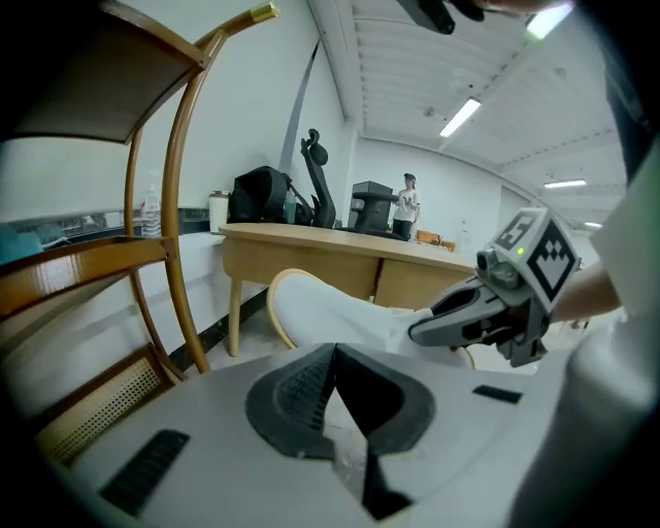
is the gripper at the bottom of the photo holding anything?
no, there's nothing plainly held between its jaws.
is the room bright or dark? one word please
bright
Find the depth of point [350, 308]. (in millimetres) Return JSON.
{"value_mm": 160}
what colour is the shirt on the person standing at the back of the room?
white
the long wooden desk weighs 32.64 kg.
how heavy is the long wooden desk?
32.64 kg
